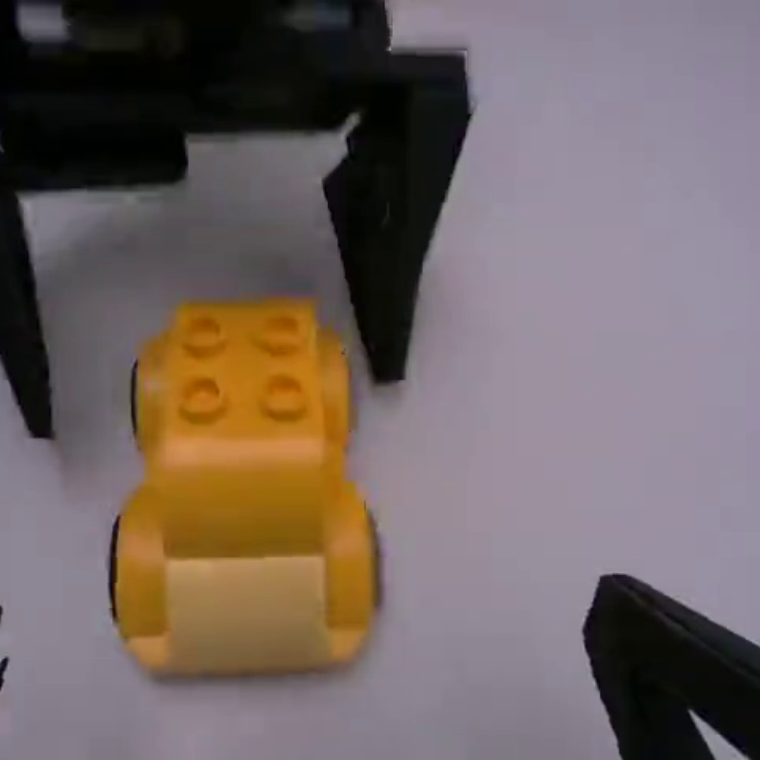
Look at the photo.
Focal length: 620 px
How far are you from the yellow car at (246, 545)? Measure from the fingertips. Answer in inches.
Approximately 1.3in.
